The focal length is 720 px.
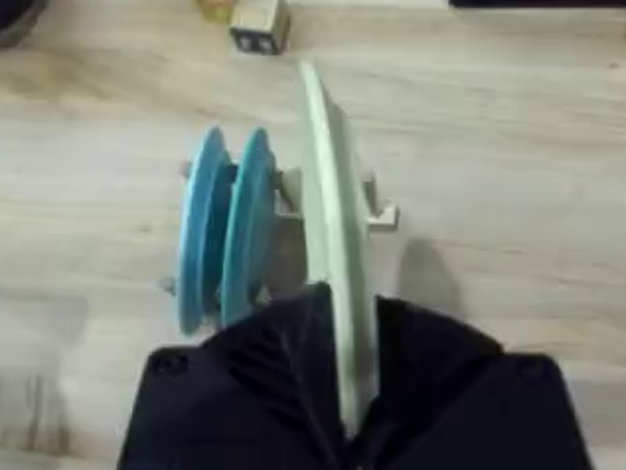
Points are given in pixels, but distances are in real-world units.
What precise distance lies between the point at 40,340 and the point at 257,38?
0.792 feet

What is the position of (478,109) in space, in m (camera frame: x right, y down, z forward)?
(0.108, -0.082, 0.469)

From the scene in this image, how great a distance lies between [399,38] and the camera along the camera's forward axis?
1.617ft

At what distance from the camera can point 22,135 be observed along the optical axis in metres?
0.51

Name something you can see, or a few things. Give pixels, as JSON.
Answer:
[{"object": "dish rack", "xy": [378, 212]}, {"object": "cream-yellow plate", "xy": [336, 237]}]

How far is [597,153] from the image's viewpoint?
1.470 feet

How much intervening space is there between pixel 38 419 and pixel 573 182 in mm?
363

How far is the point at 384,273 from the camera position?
44.6 cm

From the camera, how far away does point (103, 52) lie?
525 mm

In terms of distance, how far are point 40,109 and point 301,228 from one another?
21.0 centimetres

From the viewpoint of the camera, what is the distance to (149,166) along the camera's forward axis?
1.616 feet

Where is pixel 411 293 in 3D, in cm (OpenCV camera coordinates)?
(6.1, 3.6, 44.0)

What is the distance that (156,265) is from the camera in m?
0.47

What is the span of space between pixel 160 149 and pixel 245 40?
0.09 m

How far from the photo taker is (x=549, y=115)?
460 mm

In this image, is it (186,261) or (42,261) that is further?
(42,261)

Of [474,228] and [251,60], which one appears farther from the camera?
[251,60]

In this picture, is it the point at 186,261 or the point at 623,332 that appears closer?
the point at 186,261
